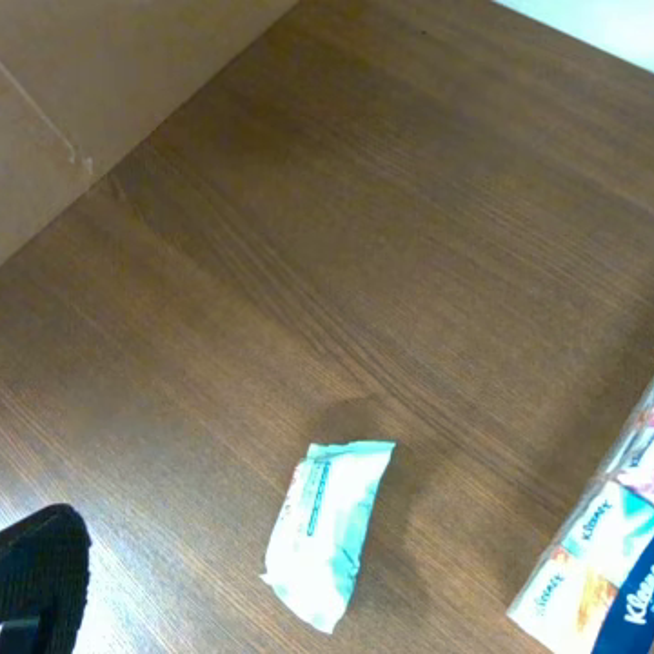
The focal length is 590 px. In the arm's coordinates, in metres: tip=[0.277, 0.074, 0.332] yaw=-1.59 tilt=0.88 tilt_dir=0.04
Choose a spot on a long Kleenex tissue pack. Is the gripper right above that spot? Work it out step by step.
Long Kleenex tissue pack: at (591, 605)
Going straight down, the gripper lands at: (446, 582)
Gap right in the image ≈ 0.087 m
Gap up in the image ≈ -0.013 m
Image right, in the arm's axes = (cos(yaw), sin(yaw)) = (cos(-1.59), sin(-1.59)) = (-0.019, -1.000)
Image up, in the arm's axes = (-sin(yaw), cos(yaw)) = (1.000, -0.019)
Move = gap right · image right + gap up · image up = 0.087 · (-0.019, -1.000) + (-0.013) · (1.000, -0.019) = (-0.015, -0.087) m
Target = tip + move = (0.277, 0.074) + (-0.015, -0.087) = (0.262, -0.013) m
Length of the move = √((-0.015)² + (-0.087)²) = 0.088 m
Lined up (within 0.02 m)? 0.088 ≥ 0.02, so no
